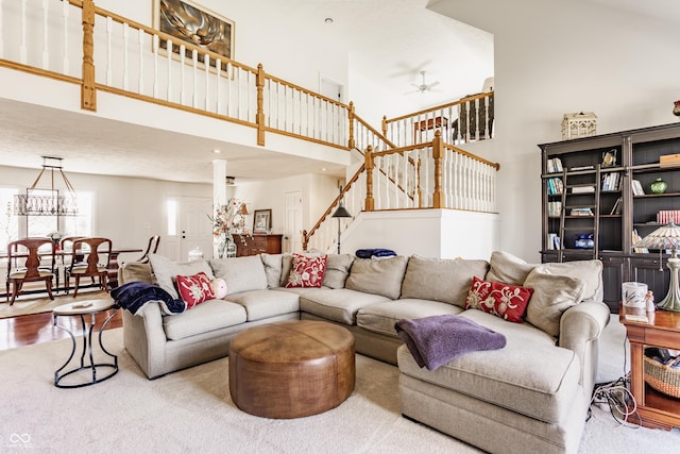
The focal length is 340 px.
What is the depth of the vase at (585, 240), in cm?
464.8
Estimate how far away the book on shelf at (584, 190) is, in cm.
455.9
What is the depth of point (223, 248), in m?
5.250
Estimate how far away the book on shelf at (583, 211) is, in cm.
458.4
